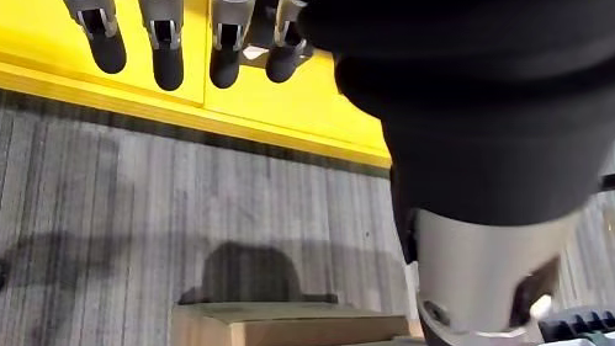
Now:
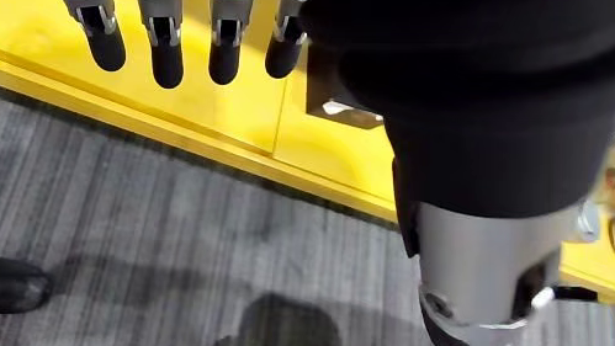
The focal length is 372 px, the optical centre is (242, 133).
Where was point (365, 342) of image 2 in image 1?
[318, 271]
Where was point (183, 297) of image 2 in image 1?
[143, 260]
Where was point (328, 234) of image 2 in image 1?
[272, 179]
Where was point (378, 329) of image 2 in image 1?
[329, 258]
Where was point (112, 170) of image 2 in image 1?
[51, 149]
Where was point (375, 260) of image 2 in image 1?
[319, 198]
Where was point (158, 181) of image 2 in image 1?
[101, 154]
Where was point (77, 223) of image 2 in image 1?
[22, 206]
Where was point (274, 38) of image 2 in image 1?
on the gripper
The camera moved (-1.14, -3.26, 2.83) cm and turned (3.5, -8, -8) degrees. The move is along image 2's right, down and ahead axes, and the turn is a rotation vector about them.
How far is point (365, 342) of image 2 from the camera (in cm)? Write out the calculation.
Match in image 1: (318, 271)
Lens distortion: small
Corrected for the turn = (318, 271) rotated by (-3.5, 8, 8) degrees = (353, 317)
Parallax in y = 317 - 342 = -25 px
Pixels from centre = 317 - 133 = 184 px
Depth = (focal length * move down - pixels from centre * move ahead) / parallax = (372 * (-3.26) - 184 * 2.83) / (-25) = (-1212.72 - 520.72) / (-25) = -1733.44 / (-25) = 69.3 cm
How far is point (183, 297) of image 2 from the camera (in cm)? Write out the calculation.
Match in image 1: (143, 260)
Lens distortion: small
Corrected for the turn = (143, 260) rotated by (-3.5, 8, 8) degrees = (177, 270)
Parallax in y = 270 - 297 = -27 px
Pixels from centre = 270 - 133 = 137 px
Depth = (focal length * move down - pixels from centre * move ahead) / parallax = (372 * (-3.26) - 137 * 2.83) / (-27) = (-1212.72 - 387.71) / (-27) = -1600.43 / (-27) = 59.3 cm
